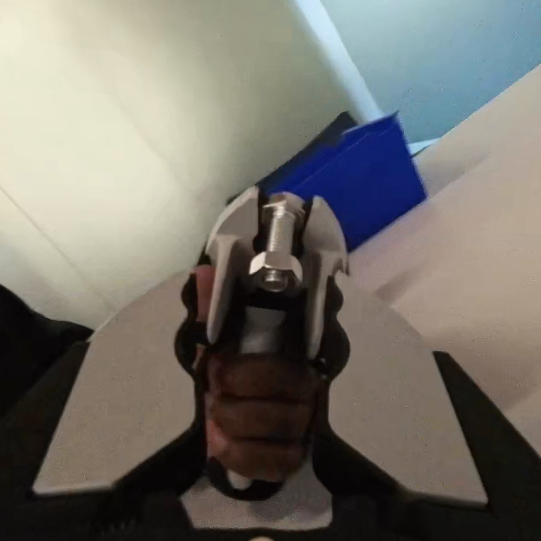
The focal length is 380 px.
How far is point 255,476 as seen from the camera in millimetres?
184

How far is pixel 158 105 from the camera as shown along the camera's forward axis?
1313 mm

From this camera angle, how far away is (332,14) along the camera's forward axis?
1196mm

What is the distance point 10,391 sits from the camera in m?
0.267

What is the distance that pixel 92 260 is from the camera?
54.63 inches

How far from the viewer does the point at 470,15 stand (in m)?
0.727

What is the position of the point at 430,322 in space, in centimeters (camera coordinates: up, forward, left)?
(-3.7, 24.9, -10.5)

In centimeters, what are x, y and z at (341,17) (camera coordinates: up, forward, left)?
(72.4, 116.5, -20.3)

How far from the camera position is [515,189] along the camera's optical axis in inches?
13.09

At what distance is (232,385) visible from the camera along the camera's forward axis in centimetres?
18.9

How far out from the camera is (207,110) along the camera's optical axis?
1.327m

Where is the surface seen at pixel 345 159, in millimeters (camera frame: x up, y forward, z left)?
(116, 419, -80)
